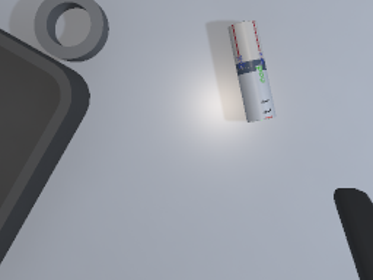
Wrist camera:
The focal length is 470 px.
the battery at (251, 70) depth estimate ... 32.2 cm.
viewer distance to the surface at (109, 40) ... 34.7 cm.
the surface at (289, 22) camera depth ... 33.9 cm.
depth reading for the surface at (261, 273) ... 35.0 cm.
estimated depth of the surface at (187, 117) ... 34.7 cm.
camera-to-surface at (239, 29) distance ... 32.1 cm.
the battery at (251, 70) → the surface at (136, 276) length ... 17.1 cm.
